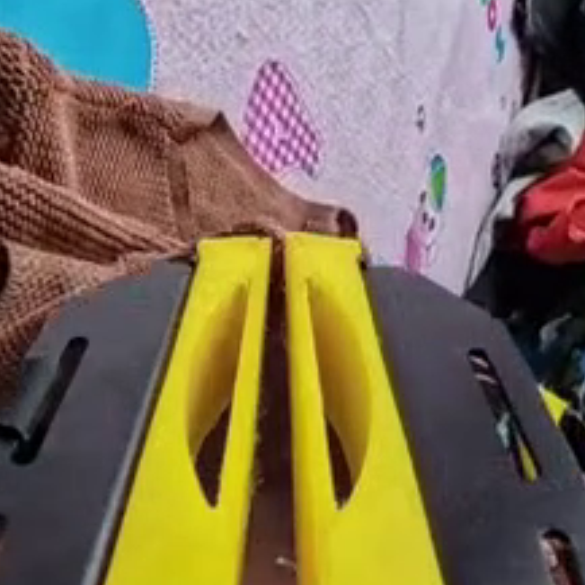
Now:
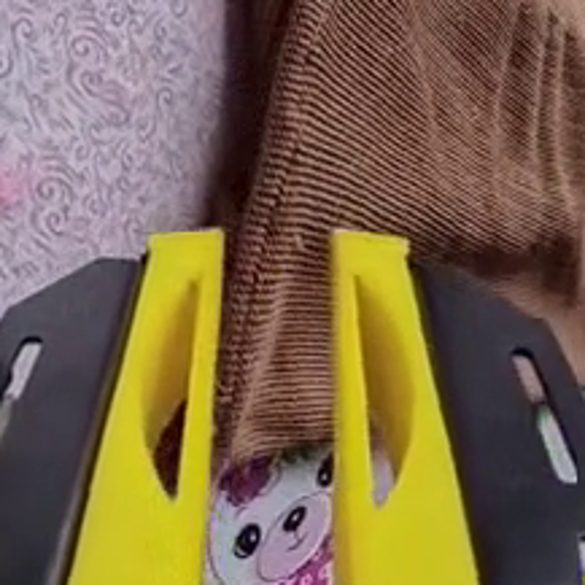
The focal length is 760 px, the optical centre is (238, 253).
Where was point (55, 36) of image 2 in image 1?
out of view
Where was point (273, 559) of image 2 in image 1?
out of view
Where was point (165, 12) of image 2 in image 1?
out of view
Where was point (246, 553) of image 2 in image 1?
out of view
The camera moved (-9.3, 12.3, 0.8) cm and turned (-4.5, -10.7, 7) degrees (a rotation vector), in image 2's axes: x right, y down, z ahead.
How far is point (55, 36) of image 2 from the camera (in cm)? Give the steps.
Match in image 1: out of view, so can't triangulate
Depth by eye ≈ 18.9 cm
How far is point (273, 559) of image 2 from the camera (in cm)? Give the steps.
Match in image 1: out of view, so can't triangulate
Depth by eye ≈ 30.2 cm
